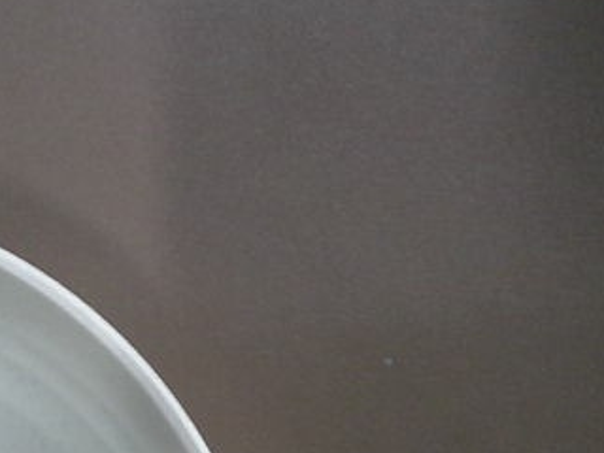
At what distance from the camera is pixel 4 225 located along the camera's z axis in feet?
0.59

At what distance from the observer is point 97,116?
7.09 inches

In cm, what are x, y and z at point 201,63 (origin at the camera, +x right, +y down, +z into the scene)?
(-2.1, -3.4, 18.1)

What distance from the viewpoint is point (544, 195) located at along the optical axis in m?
0.17

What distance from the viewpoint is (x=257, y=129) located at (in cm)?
17.8

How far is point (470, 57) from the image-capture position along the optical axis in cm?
17.9

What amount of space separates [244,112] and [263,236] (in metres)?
0.03

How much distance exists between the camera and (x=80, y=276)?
17.7 centimetres

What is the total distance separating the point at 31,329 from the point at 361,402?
0.218 feet

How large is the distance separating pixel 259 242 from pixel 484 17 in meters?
0.06

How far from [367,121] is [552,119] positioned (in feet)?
0.12

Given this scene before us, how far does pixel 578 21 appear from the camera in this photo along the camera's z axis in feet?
0.59

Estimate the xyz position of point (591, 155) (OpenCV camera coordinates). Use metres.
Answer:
(0.055, -0.013, 0.175)

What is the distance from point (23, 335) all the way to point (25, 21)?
0.221ft

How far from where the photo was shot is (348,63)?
0.18 meters

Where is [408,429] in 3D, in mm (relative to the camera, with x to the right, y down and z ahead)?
(20, 39, 170)

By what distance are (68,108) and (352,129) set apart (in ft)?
0.19

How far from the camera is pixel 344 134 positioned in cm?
17.8
